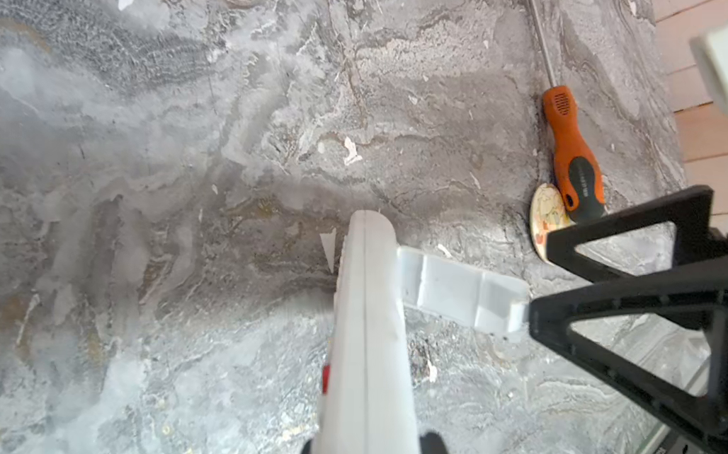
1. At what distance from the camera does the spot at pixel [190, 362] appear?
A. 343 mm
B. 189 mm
B
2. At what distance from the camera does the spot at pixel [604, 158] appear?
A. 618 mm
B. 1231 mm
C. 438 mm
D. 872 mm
C
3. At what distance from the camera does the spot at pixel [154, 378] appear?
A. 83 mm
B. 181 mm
B
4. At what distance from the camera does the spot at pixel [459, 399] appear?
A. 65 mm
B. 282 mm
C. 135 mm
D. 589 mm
B
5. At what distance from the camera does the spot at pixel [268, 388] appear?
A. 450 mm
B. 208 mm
B
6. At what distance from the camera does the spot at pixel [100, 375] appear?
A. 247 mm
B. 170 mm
B
